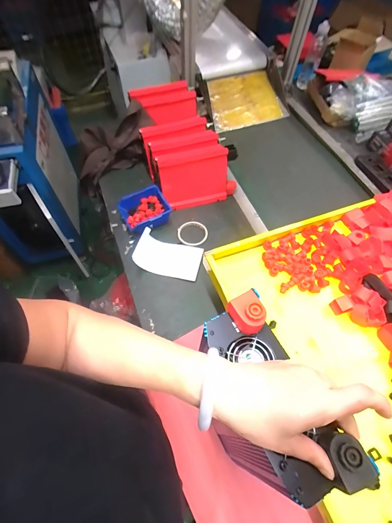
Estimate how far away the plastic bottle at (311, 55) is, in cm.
111.0
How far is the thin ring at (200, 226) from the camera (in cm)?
82.6
